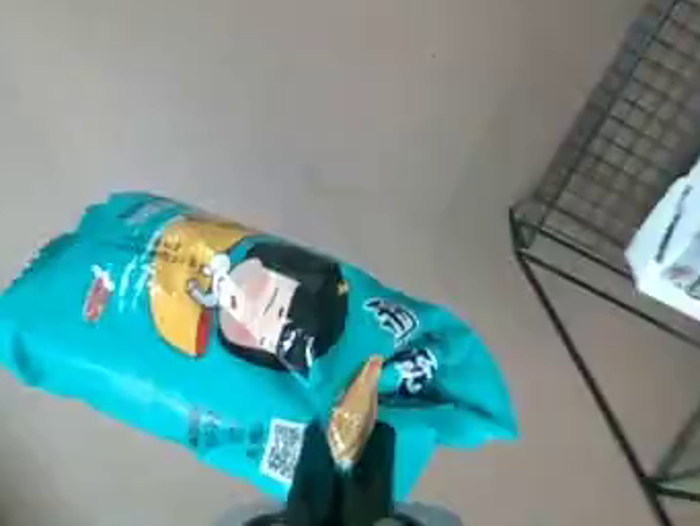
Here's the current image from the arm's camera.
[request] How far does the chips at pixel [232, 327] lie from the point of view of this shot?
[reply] 153 mm from the camera.
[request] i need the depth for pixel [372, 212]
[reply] The depth is 504 mm.
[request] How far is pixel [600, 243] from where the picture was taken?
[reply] Around 486 mm.
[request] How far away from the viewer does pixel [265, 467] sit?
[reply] About 152 mm from the camera.
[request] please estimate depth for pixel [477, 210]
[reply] Estimated at 494 mm.
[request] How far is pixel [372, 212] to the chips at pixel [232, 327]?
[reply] About 356 mm apart.
